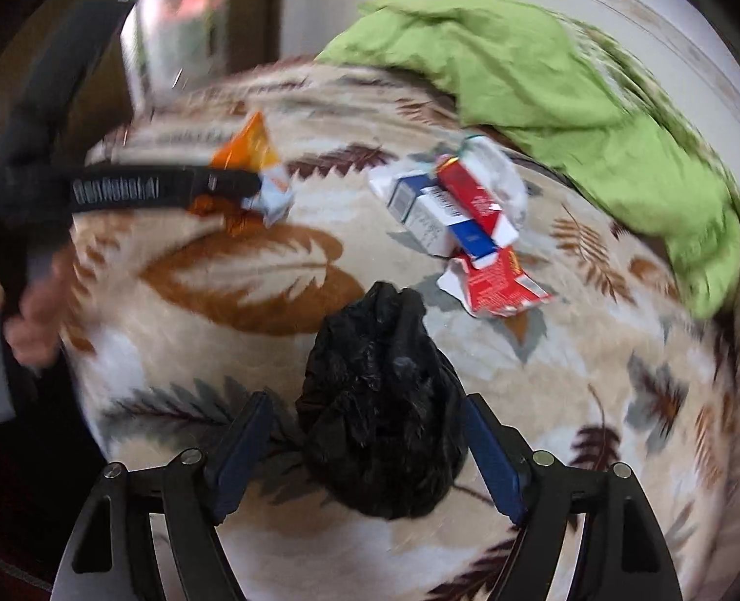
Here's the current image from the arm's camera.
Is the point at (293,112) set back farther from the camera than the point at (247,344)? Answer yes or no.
Yes
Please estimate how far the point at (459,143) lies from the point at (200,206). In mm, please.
382mm
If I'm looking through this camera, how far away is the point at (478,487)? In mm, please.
144mm
